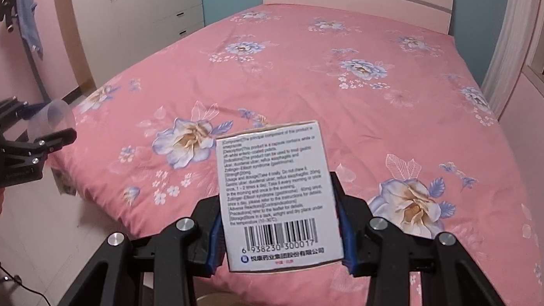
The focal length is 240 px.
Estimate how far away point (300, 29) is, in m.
1.460
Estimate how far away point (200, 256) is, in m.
0.069
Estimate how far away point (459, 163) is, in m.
0.547
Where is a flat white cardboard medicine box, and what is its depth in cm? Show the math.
Pixel: (276, 197)
Endpoints: (220, 208), (333, 190)
Apparent span = sqrt((333 - 220)**2 + (208 - 190)**2) = 114 px
Physical span ~ 4.5 cm
Depth = focal length * physical span / apparent span = 240 * 4.5 / 114 = 9.5 cm
